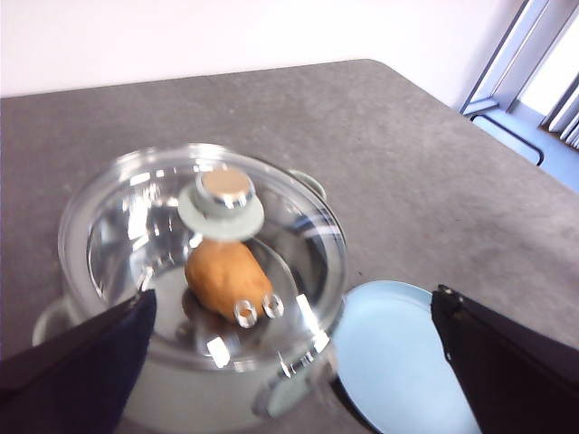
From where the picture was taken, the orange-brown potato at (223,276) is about 37.5 centimetres away.
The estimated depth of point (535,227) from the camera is 73.4 centimetres.
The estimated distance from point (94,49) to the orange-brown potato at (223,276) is 51.6 centimetres.
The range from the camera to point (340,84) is 96.6 centimetres.
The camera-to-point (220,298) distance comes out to 37.6 centimetres.
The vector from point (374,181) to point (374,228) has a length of 12.1 centimetres.
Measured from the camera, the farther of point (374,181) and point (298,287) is point (374,181).
